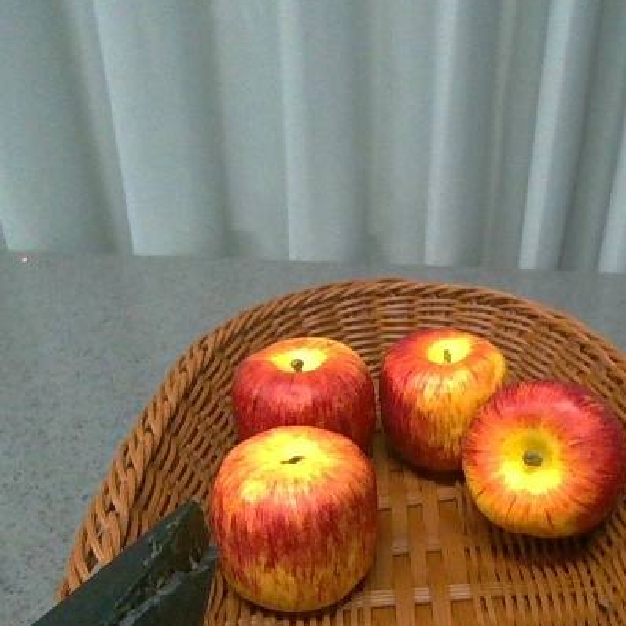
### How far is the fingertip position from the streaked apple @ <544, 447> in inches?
6.5in.

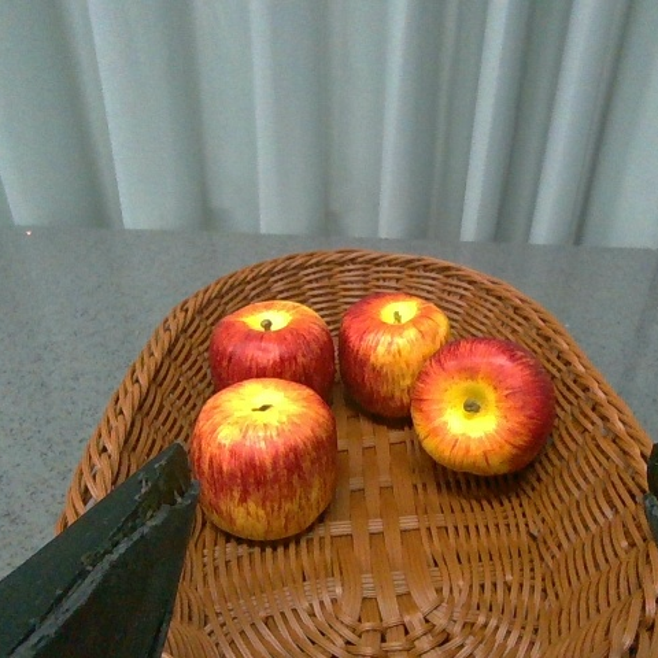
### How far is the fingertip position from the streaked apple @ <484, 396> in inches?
6.5in.

